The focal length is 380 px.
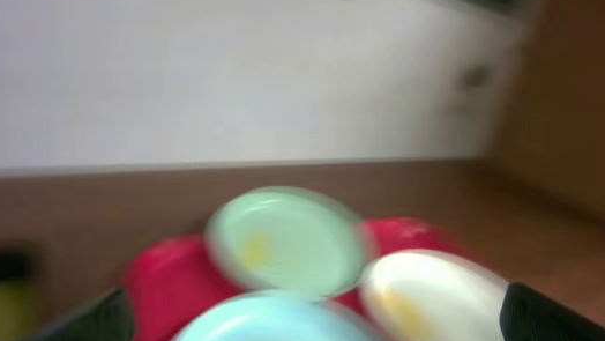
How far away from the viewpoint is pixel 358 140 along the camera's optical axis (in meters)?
0.827

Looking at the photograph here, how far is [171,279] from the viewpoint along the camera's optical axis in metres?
0.377

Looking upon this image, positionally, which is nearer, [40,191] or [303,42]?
[40,191]

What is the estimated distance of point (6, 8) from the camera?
1.511 feet

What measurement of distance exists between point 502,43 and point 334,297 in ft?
2.776

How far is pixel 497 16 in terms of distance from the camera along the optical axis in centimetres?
87.2

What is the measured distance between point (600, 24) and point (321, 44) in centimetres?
61.9

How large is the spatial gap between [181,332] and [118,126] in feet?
1.254

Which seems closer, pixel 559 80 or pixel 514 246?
pixel 514 246

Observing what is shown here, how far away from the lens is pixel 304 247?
0.459 m

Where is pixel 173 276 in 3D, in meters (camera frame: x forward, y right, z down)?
(0.382, -0.129, 0.107)

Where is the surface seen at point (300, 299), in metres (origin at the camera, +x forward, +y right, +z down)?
(0.367, -0.001, 0.127)

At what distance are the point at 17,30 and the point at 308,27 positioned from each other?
41.2 cm

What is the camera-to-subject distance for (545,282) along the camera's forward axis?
1.633 feet

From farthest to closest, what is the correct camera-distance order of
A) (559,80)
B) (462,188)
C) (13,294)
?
(559,80)
(462,188)
(13,294)

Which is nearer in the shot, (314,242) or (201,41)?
(314,242)

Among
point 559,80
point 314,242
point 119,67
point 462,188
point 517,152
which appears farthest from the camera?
point 517,152

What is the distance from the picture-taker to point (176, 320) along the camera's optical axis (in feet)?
1.089

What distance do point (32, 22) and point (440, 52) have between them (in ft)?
2.443

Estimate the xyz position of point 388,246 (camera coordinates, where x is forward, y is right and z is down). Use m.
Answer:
(0.509, 0.118, 0.105)

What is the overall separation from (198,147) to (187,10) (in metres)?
0.216

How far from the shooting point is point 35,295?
327mm

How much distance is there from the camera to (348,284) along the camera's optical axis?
40.7cm
